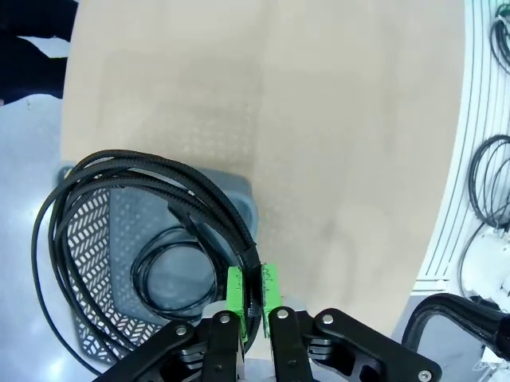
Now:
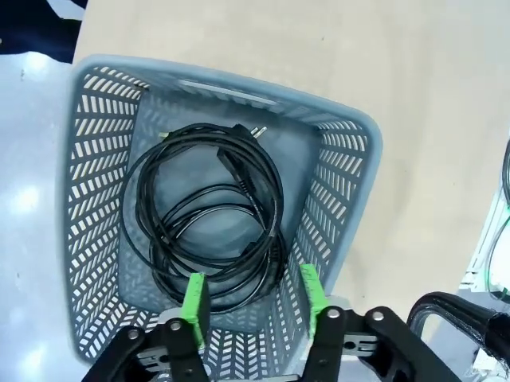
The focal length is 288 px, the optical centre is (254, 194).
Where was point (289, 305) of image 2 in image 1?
hidden
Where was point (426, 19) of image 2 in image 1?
[349, 63]
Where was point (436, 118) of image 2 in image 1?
[360, 157]
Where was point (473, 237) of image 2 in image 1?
[415, 257]
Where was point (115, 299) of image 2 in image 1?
[111, 310]
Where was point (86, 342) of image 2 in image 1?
[88, 343]
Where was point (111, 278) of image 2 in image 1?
[106, 296]
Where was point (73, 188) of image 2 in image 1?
[68, 241]
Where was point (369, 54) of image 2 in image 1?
[289, 110]
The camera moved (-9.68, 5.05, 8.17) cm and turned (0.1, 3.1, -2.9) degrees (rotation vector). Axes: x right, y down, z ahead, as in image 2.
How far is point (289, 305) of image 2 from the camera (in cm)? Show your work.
In image 1: hidden, so can't triangulate
Depth by eye ≈ 27.6 cm
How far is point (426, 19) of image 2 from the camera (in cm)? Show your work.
In image 1: (349, 63)
Lens distortion: too large to triangulate
Depth by eye ≈ 26.2 cm
